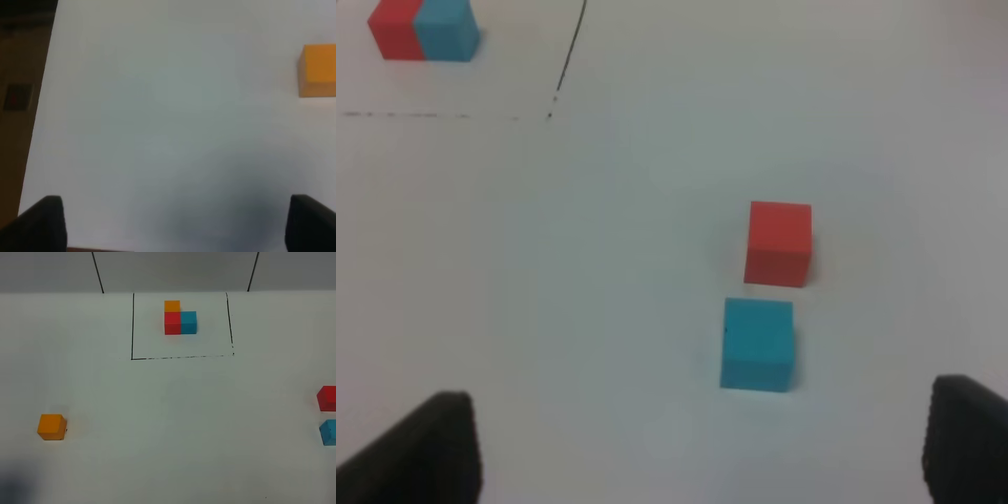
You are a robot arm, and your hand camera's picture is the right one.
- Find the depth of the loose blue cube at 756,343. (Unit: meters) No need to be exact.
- Around 0.35 meters.
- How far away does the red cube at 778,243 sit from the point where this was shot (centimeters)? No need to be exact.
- About 39 centimeters.
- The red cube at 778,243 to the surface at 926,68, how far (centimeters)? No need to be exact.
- Roughly 29 centimeters.
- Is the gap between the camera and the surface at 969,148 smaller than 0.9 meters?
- yes
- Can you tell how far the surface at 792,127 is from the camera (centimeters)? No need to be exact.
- Close to 52 centimeters.
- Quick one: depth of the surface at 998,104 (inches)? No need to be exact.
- Maybe 21 inches.
